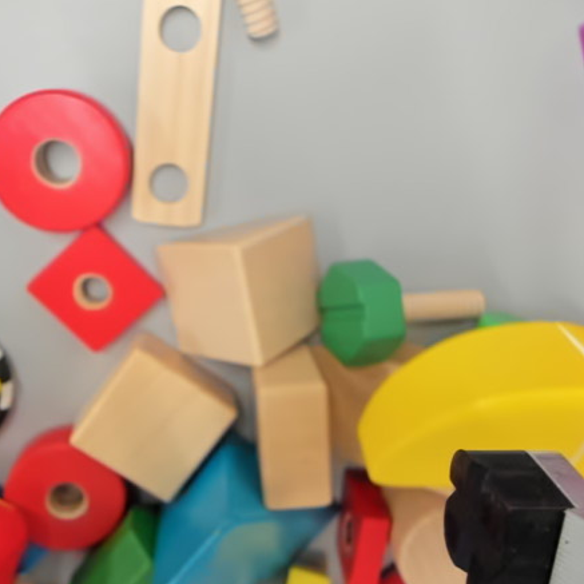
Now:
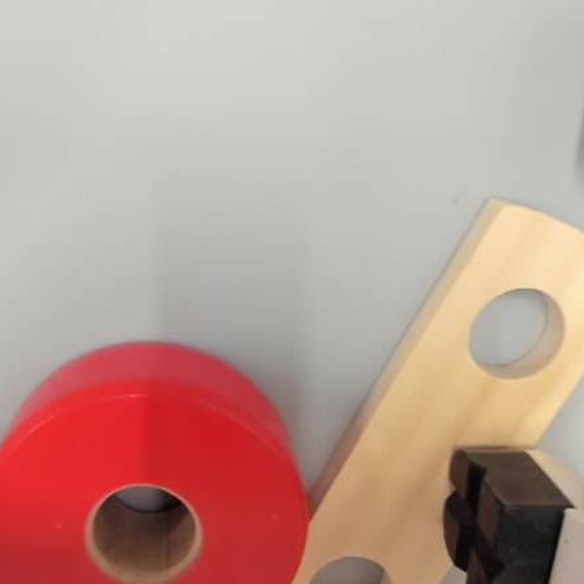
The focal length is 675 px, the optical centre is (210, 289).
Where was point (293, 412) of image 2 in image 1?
[108, 106]
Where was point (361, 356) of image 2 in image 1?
[124, 67]
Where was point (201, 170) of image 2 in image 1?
[21, 10]
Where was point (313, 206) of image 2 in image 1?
[73, 7]
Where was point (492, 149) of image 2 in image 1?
out of view
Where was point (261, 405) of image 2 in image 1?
[83, 99]
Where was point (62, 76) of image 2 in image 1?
out of view
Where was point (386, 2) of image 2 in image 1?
out of view
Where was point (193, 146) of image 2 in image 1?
[13, 1]
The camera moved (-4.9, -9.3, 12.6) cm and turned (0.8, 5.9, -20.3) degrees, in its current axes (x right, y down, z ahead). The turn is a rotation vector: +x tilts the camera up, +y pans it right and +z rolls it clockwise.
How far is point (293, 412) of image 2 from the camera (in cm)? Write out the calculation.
In image 1: (108, 106)
Lens distortion: small
With the camera's turn undone = (108, 106) rotated by (-0.8, -5.9, 20.3) degrees = (107, 77)
Shift in y = 77 - 412 = -335 px
Pixels from centre = 77 - 289 = -212 px
Depth = (focal length * move down - pixels from centre * move ahead) / shift = (675 * (-9.3) - (-212) * 12.6) / (-335) = (-6277.5 - (-2671.2)) / (-335) = -3606.3 / (-335) = 10.8 cm
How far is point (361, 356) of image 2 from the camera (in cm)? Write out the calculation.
In image 1: (124, 67)
Lens distortion: small
With the camera's turn undone = (124, 67) rotated by (-0.8, -5.9, 20.3) degrees = (136, 46)
Shift in y = 46 - 356 = -310 px
Pixels from centre = 46 - 289 = -243 px
Depth = (focal length * move down - pixels from centre * move ahead) / shift = (675 * (-9.3) - (-243) * 12.6) / (-310) = (-6277.5 - (-3061.8)) / (-310) = -3215.7 / (-310) = 10.4 cm
